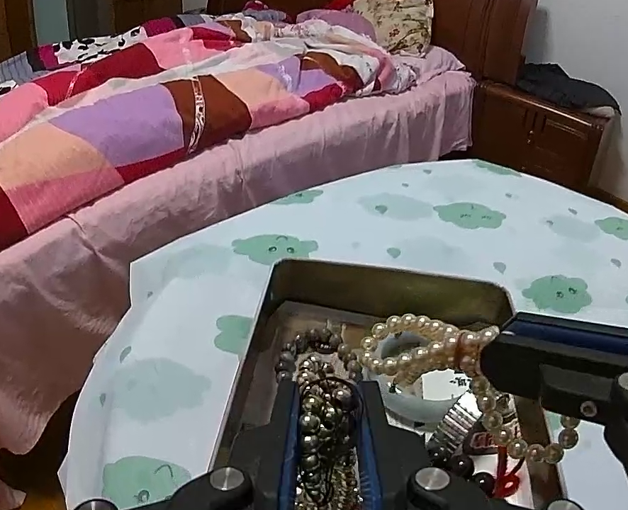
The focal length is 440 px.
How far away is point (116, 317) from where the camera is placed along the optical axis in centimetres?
73.1

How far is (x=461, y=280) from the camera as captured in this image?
0.256 m

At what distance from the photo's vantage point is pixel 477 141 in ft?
5.287

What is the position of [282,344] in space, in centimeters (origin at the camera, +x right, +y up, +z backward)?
(-1.9, -5.5, -26.3)

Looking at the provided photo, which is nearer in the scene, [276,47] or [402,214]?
[402,214]

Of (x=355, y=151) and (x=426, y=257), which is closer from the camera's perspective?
(x=426, y=257)

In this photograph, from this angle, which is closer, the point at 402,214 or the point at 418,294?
the point at 418,294

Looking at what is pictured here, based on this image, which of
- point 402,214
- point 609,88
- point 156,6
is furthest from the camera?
point 156,6

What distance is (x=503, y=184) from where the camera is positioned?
0.442 m

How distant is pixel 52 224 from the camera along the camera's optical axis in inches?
25.46

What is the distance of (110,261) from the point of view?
700 mm

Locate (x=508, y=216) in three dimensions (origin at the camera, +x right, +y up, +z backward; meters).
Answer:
(0.190, 0.040, -0.397)

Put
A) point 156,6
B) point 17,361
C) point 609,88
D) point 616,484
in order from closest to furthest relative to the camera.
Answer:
point 616,484 < point 17,361 < point 609,88 < point 156,6

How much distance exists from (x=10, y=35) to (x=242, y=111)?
8.261ft

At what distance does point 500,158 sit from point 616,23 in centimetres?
82.9

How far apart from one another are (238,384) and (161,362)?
0.083 m

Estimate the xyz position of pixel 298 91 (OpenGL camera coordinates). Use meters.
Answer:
(-0.042, 0.438, -1.108)

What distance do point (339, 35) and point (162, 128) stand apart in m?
0.845

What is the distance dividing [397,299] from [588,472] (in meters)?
0.161

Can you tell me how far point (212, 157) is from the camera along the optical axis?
0.868 m

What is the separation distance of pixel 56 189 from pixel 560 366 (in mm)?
767

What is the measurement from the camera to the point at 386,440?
8.8cm

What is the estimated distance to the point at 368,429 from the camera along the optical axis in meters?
0.093
